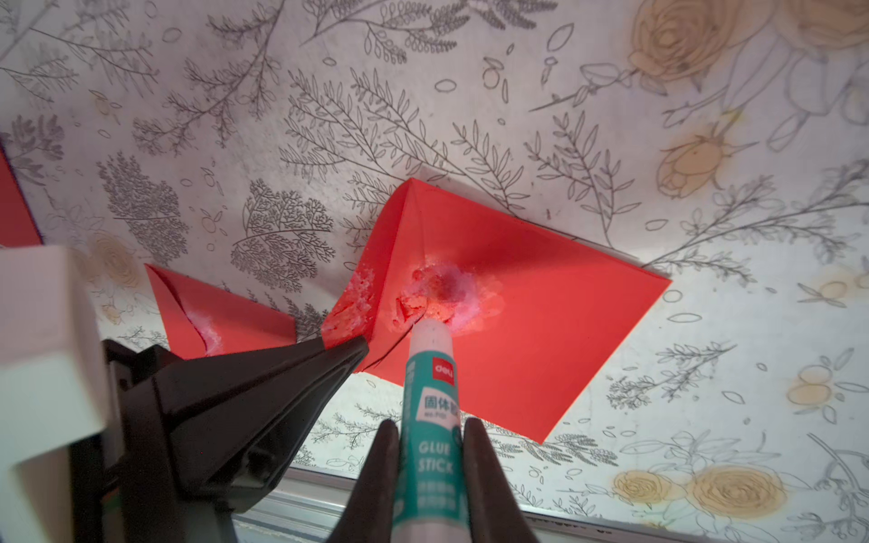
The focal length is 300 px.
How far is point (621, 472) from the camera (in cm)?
17.9
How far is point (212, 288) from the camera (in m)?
0.181
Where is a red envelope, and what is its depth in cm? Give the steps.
Pixel: (541, 339)
Opposite edges: (358, 263), (606, 361)
Size in pixels = sqrt((606 - 358)^2 + (361 - 263)^2) = 267 px
Actual size: about 12.3 cm
Distance = focal length * actual size / size in pixels = 300 * 12.3 / 267 = 13.8 cm
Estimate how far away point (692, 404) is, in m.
0.150
